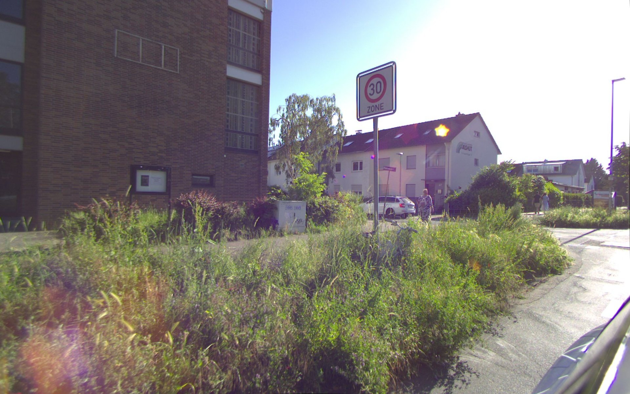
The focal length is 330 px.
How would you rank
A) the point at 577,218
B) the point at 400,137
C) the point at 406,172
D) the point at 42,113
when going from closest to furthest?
the point at 42,113
the point at 577,218
the point at 406,172
the point at 400,137

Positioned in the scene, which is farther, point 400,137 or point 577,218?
point 400,137

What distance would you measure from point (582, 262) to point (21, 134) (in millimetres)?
16664

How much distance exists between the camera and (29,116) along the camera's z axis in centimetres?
1115

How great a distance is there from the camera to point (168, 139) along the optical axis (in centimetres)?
1224

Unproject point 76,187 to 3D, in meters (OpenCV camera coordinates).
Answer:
(-7.49, -0.17, 10.43)

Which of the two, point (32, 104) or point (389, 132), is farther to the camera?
point (389, 132)

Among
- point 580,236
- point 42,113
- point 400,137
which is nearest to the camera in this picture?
point 42,113

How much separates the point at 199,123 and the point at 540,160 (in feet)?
292

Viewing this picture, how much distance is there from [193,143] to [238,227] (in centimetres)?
490

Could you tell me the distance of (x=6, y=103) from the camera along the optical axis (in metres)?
10.8

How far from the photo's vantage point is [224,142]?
13.7 m

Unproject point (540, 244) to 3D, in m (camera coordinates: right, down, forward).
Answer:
(4.59, 0.97, 6.51)

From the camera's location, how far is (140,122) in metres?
11.6

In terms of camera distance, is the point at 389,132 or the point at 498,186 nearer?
the point at 498,186

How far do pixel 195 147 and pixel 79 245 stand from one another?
6460 millimetres

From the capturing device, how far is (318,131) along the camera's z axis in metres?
33.5

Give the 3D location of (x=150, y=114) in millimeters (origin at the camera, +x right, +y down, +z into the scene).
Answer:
(-5821, -2755, 11811)

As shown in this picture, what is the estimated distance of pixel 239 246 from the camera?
26.3 feet

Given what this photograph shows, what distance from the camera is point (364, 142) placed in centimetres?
3889

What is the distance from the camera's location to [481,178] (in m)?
25.1

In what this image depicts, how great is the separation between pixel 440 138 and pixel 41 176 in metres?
28.4

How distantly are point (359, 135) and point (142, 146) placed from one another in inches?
1346
